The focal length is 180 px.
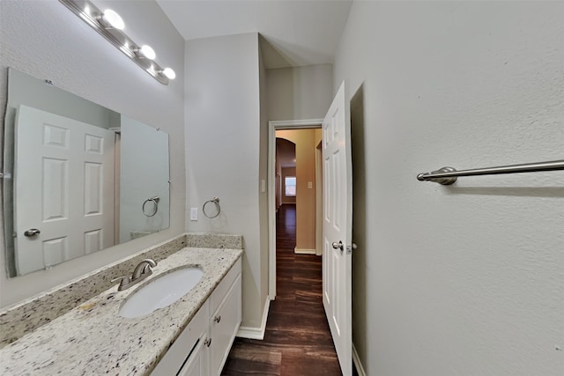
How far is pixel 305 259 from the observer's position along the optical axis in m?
2.89

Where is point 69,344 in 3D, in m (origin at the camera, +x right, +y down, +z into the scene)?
(-0.72, 0.53, 0.60)

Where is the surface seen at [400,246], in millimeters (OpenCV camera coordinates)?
(505, 248, 761)

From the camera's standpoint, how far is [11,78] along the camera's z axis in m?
0.64

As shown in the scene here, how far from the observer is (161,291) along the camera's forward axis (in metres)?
1.06

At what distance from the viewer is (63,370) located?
0.52 m

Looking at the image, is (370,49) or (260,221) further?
(260,221)

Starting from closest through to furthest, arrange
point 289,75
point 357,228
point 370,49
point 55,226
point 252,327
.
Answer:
point 55,226, point 370,49, point 357,228, point 252,327, point 289,75

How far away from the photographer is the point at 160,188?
132cm

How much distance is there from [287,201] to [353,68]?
8.88m

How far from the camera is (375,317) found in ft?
3.29

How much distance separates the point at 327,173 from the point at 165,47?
5.40 ft

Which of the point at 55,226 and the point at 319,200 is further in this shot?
the point at 319,200

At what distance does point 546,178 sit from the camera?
0.32 metres

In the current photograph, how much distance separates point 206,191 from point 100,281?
83 centimetres

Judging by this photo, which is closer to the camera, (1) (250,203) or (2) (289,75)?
(1) (250,203)

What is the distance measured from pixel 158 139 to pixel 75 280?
35.9 inches

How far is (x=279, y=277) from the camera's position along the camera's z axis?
2.36m

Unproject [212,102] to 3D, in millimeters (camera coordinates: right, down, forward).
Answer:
(-595, -735, 1536)

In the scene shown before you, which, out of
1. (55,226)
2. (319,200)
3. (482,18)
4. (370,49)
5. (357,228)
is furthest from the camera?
(319,200)

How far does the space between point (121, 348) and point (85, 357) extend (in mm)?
87

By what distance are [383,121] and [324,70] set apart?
1404 mm

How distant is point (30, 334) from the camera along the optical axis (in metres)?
0.64
